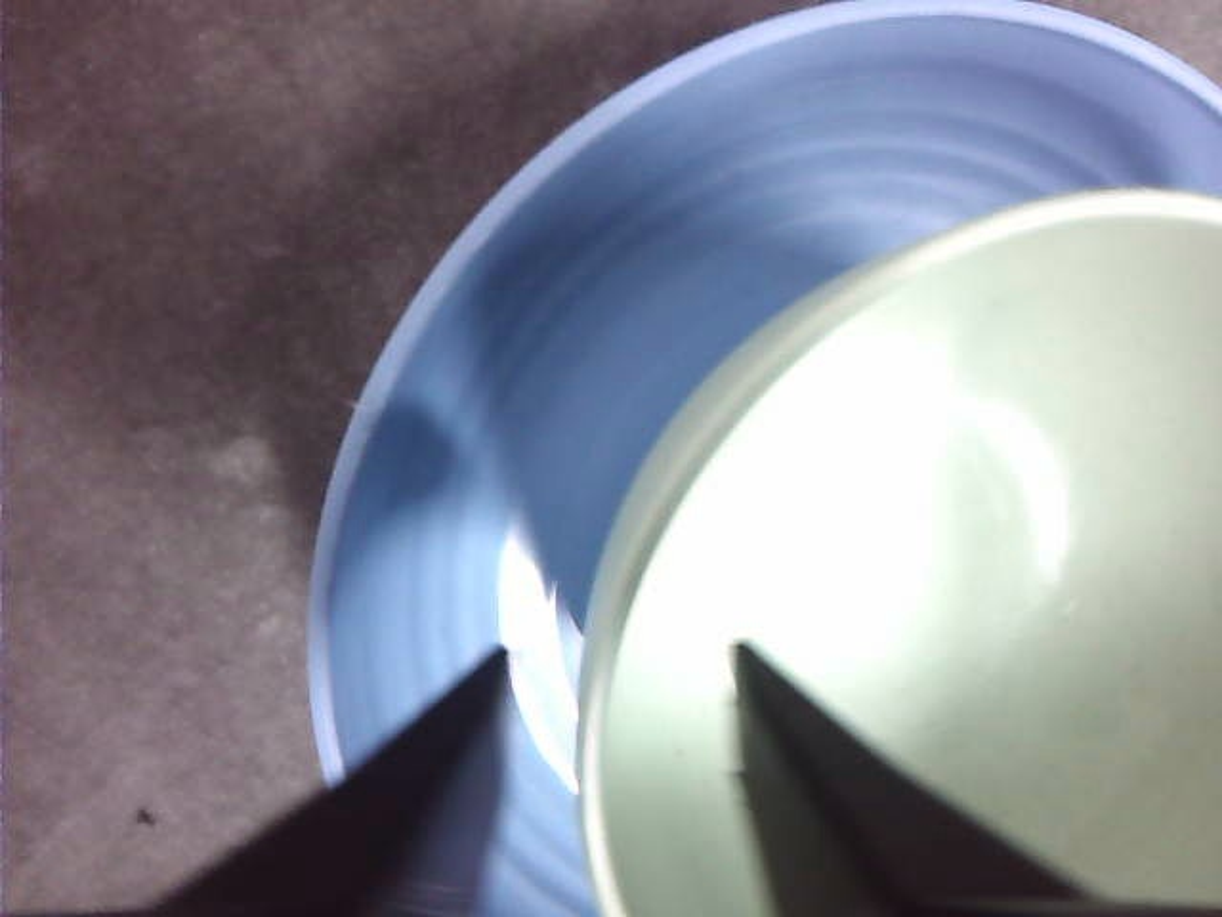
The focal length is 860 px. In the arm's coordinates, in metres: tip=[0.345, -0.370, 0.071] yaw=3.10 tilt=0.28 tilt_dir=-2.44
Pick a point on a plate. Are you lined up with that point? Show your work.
Plate: at (552, 344)
Going straight down, the gripper lands at: (588, 586)
Gap right in the picture: about -0.006 m
Gap up in the picture: about 0.045 m
Picture right, in the arm's axes = (cos(yaw), sin(yaw)) = (cos(3.10), sin(3.10)) = (-0.999, 0.042)
Picture up, in the arm's axes = (-sin(yaw), cos(yaw)) = (-0.042, -0.999)
Move = gap right * picture right + gap up * picture up = -0.006 * (-0.999, 0.042) + 0.045 * (-0.042, -0.999) = (0.004, -0.045) m
Target = tip + move = (0.345, -0.370) + (0.004, -0.045) = (0.349, -0.415) m
Distance to move = sqrt(0.004^2 + (-0.045)^2) = 0.045 m
Lined up (within 0.02 m)? 0.045 >= 0.02, so no
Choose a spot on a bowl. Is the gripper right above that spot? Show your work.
Bowl: at (917, 574)
Going straight down, the gripper lands at: (588, 586)
Gap right in the picture: about 0.062 m
Gap up in the picture: about 0.001 m
Picture right, in the arm's axes = (cos(yaw), sin(yaw)) = (cos(3.10), sin(3.10)) = (-0.999, 0.042)
Picture up, in the arm's axes = (-sin(yaw), cos(yaw)) = (-0.042, -0.999)
Move = gap right * picture right + gap up * picture up = 0.062 * (-0.999, 0.042) + 0.001 * (-0.042, -0.999) = (-0.062, 0.002) m
Target = tip + move = (0.345, -0.370) + (-0.062, 0.002) = (0.283, -0.368) m
Distance to move = sqrt((-0.062)^2 + 0.002^2) = 0.062 m
Lined up (within 0.02 m)? 0.062 >= 0.02, so no
